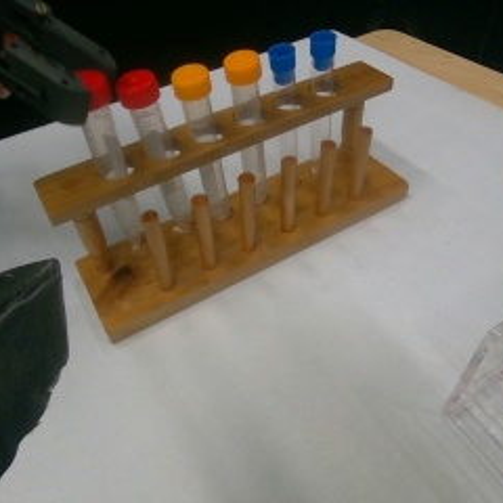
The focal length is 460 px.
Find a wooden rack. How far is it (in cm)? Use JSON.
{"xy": [147, 279], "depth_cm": 29.2}
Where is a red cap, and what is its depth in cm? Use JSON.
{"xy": [137, 82], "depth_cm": 22.7}
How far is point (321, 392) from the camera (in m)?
0.248
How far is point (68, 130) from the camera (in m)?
0.459
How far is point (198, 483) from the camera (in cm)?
22.0
